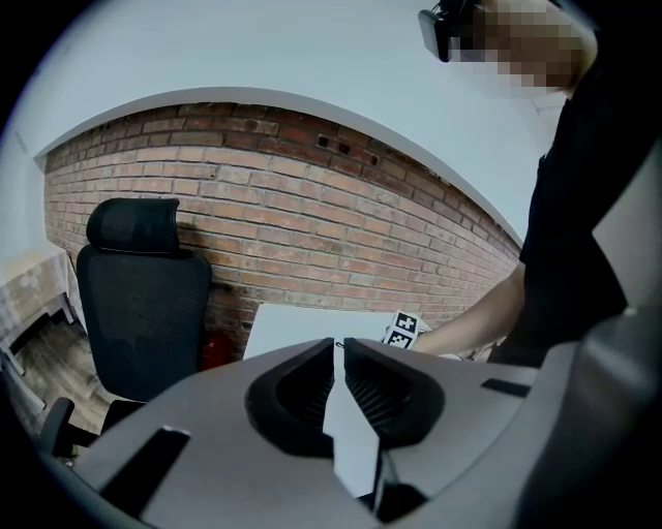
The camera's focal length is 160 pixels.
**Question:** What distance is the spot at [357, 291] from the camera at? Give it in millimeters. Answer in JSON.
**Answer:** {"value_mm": 674}

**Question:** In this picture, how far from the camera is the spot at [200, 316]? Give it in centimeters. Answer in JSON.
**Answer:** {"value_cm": 34.6}

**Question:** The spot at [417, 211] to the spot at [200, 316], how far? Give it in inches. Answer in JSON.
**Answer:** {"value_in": 34.0}

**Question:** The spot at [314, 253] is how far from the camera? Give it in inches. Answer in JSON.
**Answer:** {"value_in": 22.6}

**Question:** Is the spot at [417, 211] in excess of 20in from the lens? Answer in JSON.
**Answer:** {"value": true}

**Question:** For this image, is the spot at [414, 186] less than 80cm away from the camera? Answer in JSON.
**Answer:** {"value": true}

